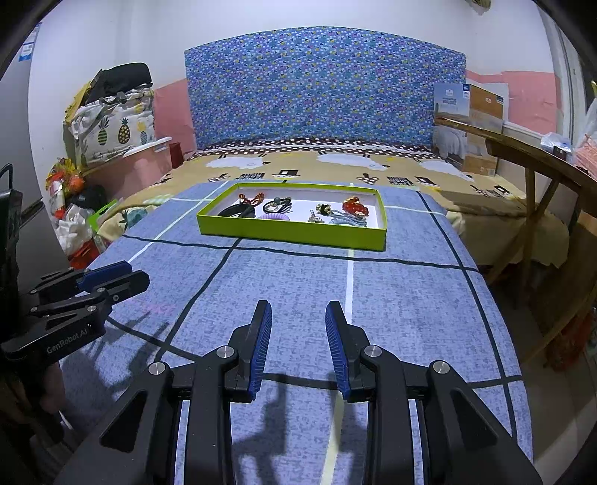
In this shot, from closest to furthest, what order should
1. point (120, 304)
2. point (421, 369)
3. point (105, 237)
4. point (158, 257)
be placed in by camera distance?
point (421, 369), point (120, 304), point (158, 257), point (105, 237)

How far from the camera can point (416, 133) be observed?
4.107ft

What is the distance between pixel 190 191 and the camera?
527mm

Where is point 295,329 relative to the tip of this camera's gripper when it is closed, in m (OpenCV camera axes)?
(-0.002, 0.034, 0.067)

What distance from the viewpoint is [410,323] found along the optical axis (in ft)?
0.626

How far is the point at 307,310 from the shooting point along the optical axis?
214mm

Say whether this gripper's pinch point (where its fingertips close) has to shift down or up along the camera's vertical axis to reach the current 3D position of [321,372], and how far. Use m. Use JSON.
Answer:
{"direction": "down", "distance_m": 0.057}

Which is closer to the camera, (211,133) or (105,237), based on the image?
(105,237)

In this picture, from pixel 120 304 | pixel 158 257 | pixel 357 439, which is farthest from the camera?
pixel 158 257

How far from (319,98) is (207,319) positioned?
1465 millimetres

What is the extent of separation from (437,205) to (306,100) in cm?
120.9

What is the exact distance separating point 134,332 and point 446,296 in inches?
13.22

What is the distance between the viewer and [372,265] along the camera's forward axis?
0.871 feet

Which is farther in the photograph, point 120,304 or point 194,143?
point 194,143

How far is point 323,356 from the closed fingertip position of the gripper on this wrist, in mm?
68

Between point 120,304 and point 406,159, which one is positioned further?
point 406,159

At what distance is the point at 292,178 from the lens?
0.777 metres

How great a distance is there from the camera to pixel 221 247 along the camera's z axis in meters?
0.309

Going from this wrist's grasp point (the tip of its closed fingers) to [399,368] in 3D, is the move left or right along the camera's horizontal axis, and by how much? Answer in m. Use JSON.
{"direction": "right", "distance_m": 0.034}

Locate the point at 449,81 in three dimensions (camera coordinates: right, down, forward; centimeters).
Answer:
(103.4, -114.6, 97.4)

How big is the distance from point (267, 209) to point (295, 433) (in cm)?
35.2

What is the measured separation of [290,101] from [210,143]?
2.091 feet

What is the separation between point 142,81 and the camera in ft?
2.565

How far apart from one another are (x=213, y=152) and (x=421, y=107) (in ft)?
4.518

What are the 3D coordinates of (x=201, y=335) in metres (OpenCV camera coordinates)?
(-0.087, 0.078, 0.187)

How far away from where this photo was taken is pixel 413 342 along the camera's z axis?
17.3cm

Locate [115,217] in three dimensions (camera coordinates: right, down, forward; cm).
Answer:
(-70.5, -12.8, 68.0)
